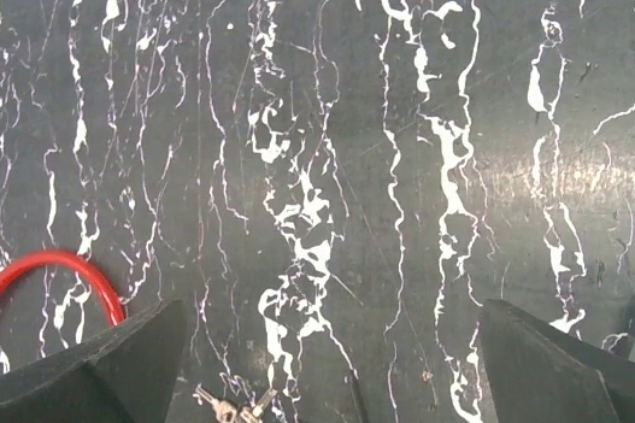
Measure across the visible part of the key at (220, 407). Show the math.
Actual size ≈ 4.0 cm
Edges: (198, 385), (234, 421)
Apparent size = sqrt((234 - 198)^2 + (421 - 385)^2) = 51 px
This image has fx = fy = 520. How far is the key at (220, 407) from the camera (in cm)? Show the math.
Depth = focal length * actual size / apparent size = 520 * 4.0 / 51 = 40.8 cm
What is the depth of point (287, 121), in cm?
37.5
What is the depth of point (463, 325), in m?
0.33
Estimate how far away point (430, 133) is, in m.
0.34
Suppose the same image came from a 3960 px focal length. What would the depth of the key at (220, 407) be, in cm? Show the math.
Depth = focal length * actual size / apparent size = 3960 * 4.0 / 51 = 310.6 cm
